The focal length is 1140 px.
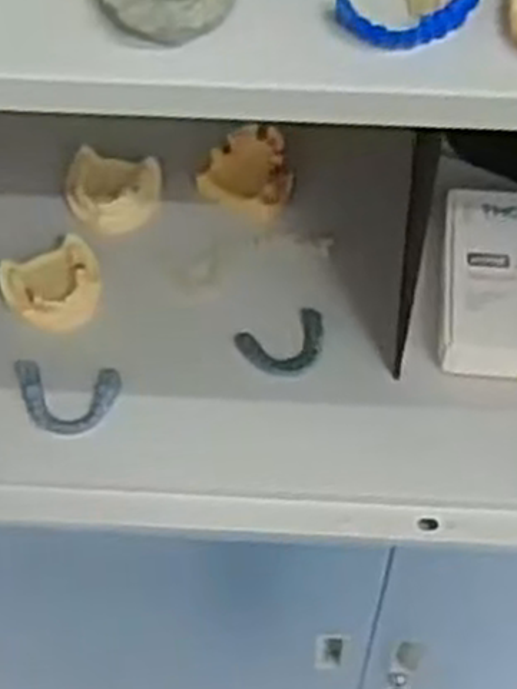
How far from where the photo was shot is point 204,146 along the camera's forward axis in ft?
2.954

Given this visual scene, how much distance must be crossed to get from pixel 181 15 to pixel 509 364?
44.2cm

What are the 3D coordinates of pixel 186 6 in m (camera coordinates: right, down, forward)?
(-0.027, -0.130, 0.448)

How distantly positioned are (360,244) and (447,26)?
0.404 m

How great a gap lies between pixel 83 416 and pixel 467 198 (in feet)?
1.071

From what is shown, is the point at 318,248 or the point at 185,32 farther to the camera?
the point at 318,248

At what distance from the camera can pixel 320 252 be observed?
86.3 cm

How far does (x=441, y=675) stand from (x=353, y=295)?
0.805 meters

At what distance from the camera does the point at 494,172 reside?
89.2 centimetres

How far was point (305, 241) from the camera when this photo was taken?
869 millimetres

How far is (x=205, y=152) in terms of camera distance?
0.899m

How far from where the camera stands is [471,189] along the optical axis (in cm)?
86.3

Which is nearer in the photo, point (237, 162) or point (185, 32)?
point (185, 32)

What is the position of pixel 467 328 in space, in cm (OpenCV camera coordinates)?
(14.8, -1.1, 80.6)

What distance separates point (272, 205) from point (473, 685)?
837 millimetres

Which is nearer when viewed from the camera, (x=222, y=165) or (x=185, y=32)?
(x=185, y=32)

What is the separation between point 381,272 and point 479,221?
8.1 cm

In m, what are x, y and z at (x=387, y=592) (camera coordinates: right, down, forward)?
(0.165, 0.317, 1.445)

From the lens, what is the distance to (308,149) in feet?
2.924

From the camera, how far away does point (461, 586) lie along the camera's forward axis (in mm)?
1458

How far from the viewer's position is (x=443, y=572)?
1459 mm
